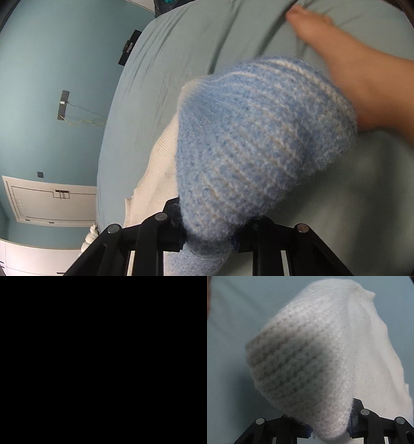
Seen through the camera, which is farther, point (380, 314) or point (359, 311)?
point (380, 314)

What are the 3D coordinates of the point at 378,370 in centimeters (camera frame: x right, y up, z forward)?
(16.4, -2.7, 25.0)

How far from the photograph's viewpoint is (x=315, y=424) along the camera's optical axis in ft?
0.221

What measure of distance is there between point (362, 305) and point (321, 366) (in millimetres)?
228

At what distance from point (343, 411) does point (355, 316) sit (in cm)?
19.6

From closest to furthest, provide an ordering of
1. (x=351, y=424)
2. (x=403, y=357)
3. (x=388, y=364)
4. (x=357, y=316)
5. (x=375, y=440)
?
(x=375, y=440) < (x=351, y=424) < (x=357, y=316) < (x=388, y=364) < (x=403, y=357)

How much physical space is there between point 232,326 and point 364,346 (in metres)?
0.252

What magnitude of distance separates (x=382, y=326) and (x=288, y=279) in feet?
0.838

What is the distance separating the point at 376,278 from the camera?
0.284 m

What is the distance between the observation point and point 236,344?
0.535 ft

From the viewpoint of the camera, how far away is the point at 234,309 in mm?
154

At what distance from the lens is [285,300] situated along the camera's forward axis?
187 millimetres

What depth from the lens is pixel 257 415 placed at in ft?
0.590

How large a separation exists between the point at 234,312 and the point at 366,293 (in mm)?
280

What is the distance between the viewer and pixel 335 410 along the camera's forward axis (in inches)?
2.61

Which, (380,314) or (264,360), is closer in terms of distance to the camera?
(264,360)

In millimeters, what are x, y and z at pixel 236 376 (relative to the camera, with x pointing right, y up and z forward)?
(-123, -27, 166)

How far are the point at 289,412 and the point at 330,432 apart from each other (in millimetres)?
30

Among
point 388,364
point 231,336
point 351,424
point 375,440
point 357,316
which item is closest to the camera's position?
point 375,440

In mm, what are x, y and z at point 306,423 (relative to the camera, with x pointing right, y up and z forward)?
(-4, -41, 68)

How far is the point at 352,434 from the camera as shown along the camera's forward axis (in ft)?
0.205

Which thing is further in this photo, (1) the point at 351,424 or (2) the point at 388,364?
(2) the point at 388,364

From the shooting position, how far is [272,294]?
6.95 inches
